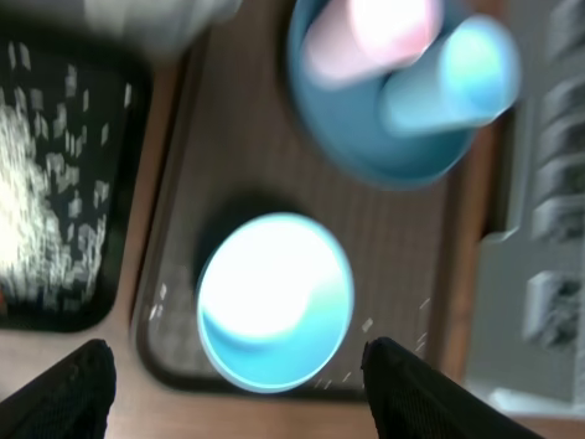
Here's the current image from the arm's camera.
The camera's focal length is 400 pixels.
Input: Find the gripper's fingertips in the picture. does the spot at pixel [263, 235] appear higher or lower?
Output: Higher
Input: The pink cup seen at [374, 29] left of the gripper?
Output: No
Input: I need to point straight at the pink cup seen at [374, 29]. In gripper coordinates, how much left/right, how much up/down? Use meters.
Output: Right: 0.099 meters, up: 0.066 meters
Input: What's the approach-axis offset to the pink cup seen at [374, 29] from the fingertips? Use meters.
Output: Roughly 0.243 meters
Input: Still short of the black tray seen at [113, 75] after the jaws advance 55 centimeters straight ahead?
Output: No
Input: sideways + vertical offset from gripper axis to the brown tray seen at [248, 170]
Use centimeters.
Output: Right: 1.0 centimeters, down: 3.9 centimeters
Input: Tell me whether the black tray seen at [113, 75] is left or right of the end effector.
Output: Left
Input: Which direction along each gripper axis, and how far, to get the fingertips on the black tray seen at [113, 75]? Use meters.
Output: Left: 0.088 meters, up: 0.036 meters, forward: 0.234 meters
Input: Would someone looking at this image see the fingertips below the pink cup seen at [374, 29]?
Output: Yes
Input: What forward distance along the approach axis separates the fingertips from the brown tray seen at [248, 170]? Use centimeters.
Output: Roughly 24.0 centimeters
